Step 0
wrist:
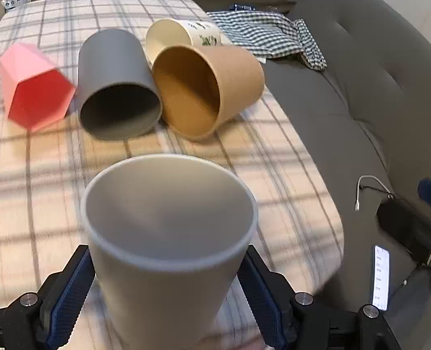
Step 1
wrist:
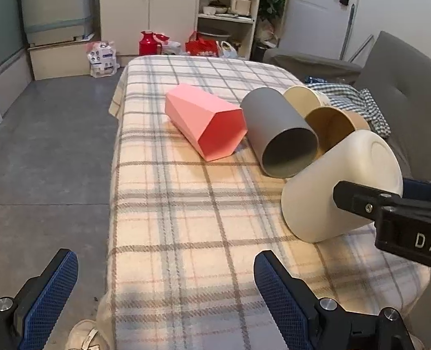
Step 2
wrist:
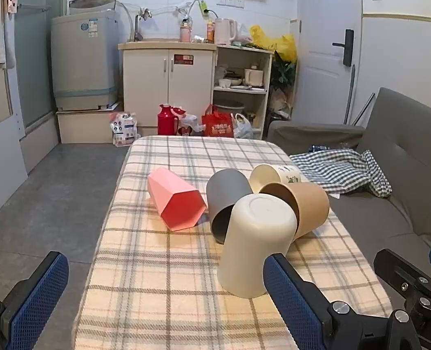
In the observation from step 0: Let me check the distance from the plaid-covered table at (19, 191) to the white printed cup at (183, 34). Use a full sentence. A string stretched from the plaid-covered table at (19, 191) to the white printed cup at (183, 34) would measure 225 mm.
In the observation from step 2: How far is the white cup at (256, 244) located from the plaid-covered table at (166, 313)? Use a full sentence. Taking depth into account, the white cup at (256, 244) and the plaid-covered table at (166, 313) are 116 mm apart.
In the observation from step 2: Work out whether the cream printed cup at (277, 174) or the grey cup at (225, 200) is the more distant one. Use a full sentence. Given the cream printed cup at (277, 174) and the grey cup at (225, 200), the farther one from the lens is the cream printed cup.
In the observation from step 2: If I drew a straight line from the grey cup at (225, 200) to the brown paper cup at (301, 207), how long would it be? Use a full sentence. The estimated distance from the brown paper cup at (301, 207) to the grey cup at (225, 200) is 99 mm.
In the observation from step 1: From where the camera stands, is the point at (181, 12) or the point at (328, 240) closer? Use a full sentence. Looking at the point at (181, 12) and the point at (328, 240), what sits nearer the lens is the point at (328, 240).
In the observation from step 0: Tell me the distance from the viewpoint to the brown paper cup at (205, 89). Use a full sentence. Measured from the camera, the brown paper cup at (205, 89) is 283 mm away.
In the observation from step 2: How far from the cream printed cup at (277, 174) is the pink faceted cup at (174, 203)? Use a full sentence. The distance of the pink faceted cup at (174, 203) from the cream printed cup at (277, 174) is about 174 mm.
